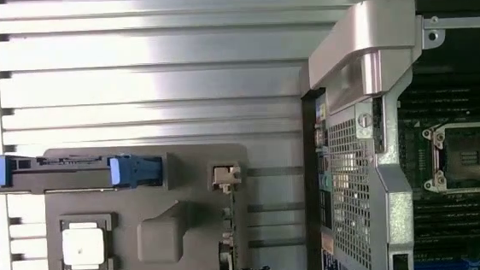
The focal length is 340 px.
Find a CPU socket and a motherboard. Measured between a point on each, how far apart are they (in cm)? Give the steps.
CPU socket: pixel (468, 150), depth ~ 35.9 cm
Motherboard: pixel (457, 123), depth ~ 35.9 cm
Difference in the image plane ~ 3.2 cm
Depth difference = 35.9 - 35.9 = 0.0 cm
Total distance = sqrt(difference in the image plane**2 + depth difference**2) = sqrt(3.2**2 + 0.0**2) = 3.2 cm
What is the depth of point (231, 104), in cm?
37.2
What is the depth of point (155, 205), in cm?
36.5
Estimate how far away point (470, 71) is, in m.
0.353
